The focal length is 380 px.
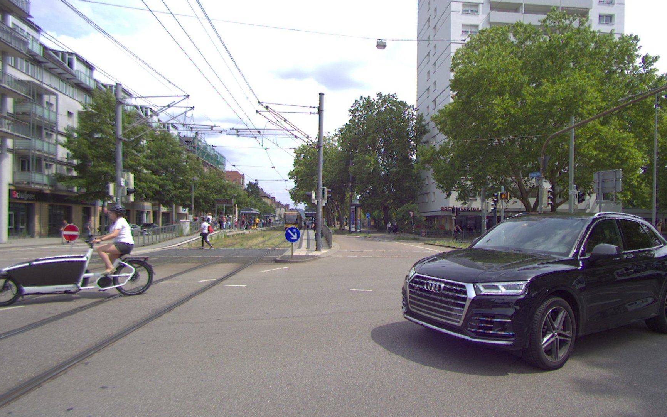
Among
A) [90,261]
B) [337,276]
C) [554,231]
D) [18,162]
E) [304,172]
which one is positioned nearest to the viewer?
[554,231]

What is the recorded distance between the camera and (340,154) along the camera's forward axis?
213 ft

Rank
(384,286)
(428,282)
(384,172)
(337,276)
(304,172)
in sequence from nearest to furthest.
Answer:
1. (428,282)
2. (384,286)
3. (337,276)
4. (384,172)
5. (304,172)

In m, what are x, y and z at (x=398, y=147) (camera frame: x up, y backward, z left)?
(8.90, -57.25, -9.96)

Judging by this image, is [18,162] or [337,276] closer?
[337,276]

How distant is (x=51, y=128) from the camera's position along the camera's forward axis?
123 ft

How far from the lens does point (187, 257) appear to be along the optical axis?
1417 cm

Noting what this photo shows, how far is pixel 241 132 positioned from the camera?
67.6 ft

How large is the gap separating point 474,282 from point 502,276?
11.7 inches

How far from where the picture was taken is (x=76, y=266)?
23.0ft

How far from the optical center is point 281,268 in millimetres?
11149

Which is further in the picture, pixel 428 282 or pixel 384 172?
pixel 384 172

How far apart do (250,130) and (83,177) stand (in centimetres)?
2327

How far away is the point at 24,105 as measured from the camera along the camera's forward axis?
32.9m

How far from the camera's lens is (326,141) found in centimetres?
7609

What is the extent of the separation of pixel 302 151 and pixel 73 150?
45.0 m

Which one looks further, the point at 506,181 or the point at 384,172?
the point at 384,172

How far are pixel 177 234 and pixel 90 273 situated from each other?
21.5 meters

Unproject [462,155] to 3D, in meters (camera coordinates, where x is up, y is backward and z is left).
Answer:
(4.88, -36.20, -12.45)

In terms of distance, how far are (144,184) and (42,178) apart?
7.79 metres

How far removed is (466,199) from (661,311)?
48.9m

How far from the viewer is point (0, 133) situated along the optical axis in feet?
87.7

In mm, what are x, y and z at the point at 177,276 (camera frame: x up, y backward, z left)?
(-1627, -9613, 3884)
